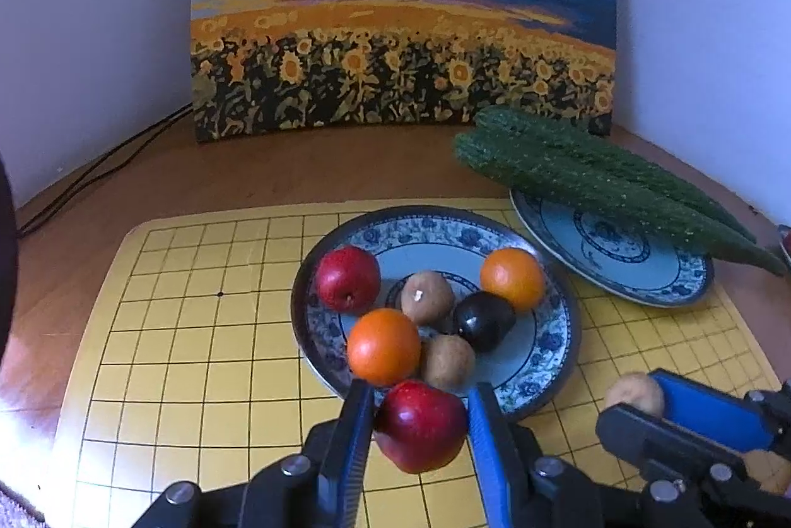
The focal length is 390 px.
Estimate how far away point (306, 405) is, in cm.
16.3
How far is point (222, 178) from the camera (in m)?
0.286
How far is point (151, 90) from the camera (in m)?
0.315
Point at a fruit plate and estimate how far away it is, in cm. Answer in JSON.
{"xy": [544, 366], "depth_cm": 17.9}
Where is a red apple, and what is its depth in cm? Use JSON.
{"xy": [420, 425], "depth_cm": 11.1}
